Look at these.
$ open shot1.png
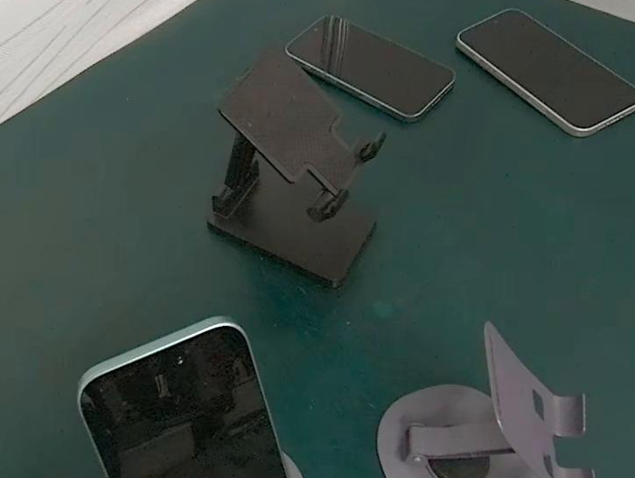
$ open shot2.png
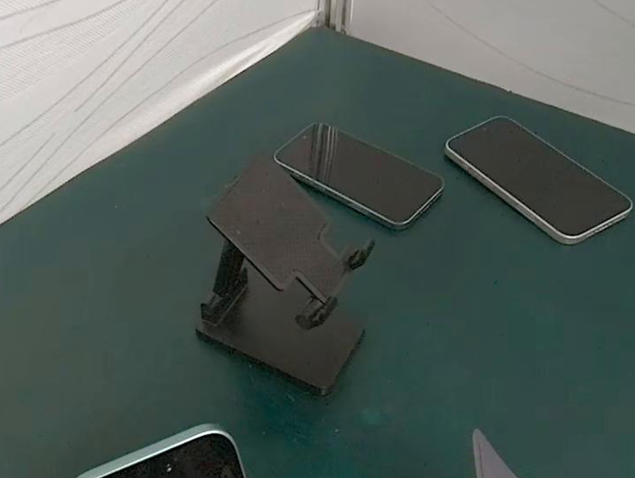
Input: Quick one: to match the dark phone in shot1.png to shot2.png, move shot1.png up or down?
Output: down
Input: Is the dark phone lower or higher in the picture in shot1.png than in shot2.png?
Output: higher
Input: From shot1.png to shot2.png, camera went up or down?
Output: up
